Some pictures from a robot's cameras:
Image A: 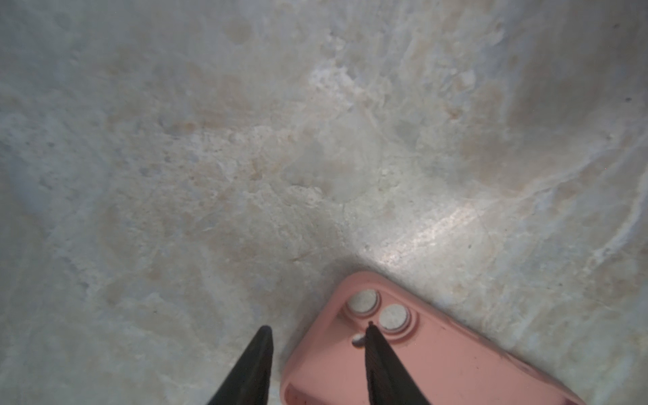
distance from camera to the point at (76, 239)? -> Roughly 94mm.
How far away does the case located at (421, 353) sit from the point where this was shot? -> Roughly 111mm.
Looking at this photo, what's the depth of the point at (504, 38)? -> Roughly 84mm.
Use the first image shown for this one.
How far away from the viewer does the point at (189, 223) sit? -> Roughly 94mm.
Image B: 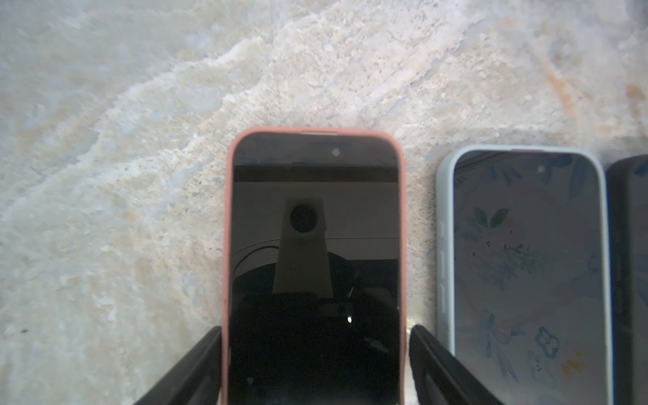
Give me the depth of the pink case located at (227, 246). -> Roughly 90mm.
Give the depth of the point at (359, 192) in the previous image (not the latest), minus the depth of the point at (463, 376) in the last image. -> 28mm.
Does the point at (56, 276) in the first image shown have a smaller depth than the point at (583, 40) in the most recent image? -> Yes.
